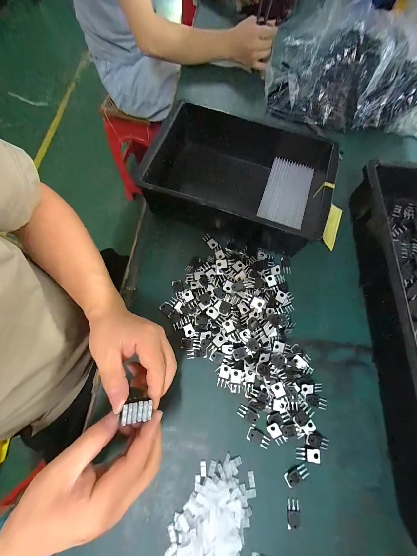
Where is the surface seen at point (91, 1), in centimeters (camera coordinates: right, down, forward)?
(-32.1, -76.1, 55.5)

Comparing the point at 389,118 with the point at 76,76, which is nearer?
the point at 389,118

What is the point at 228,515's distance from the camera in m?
0.246

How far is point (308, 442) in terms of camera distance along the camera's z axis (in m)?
0.276

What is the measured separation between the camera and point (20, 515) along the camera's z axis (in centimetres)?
16.4

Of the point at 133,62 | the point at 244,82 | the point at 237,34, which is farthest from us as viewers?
the point at 133,62

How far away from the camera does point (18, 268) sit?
9.26 inches

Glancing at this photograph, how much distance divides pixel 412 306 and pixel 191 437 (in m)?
0.397

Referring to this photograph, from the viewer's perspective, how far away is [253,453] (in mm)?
274

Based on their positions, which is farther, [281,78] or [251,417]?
[281,78]

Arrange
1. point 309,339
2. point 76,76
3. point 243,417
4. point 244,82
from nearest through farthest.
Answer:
point 243,417 → point 309,339 → point 244,82 → point 76,76

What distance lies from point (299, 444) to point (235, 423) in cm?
9.0

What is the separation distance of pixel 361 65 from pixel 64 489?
0.756 metres

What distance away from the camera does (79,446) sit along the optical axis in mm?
189

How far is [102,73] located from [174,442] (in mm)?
1057

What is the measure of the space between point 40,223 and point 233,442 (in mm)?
404

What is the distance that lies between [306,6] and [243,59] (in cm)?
15.7

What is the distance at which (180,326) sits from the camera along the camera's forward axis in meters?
0.313

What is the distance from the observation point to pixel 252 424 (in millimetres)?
282

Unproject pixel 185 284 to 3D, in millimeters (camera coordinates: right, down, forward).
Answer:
(-39, 10, 338)

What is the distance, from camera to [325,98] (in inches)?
16.99

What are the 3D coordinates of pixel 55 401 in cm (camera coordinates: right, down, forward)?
(-26.0, 21.1, 34.4)

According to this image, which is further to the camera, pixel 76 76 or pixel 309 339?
pixel 76 76
